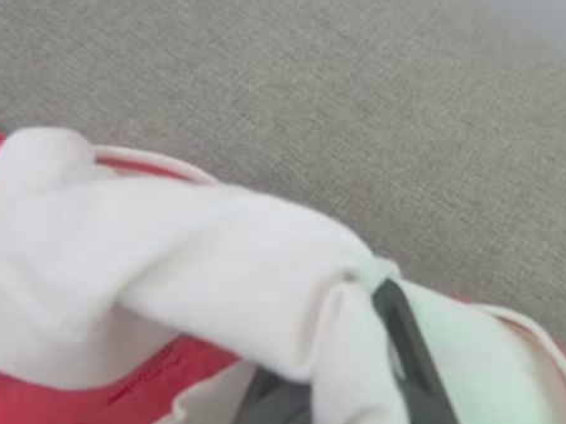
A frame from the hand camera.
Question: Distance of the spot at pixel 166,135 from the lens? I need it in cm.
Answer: 23.0 cm

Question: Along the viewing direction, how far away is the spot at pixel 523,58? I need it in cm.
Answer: 26.9 cm

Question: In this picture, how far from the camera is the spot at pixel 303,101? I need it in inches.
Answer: 9.6 in

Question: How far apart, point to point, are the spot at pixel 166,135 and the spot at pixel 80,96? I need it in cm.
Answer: 3.6 cm

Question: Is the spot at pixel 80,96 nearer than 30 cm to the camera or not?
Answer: yes

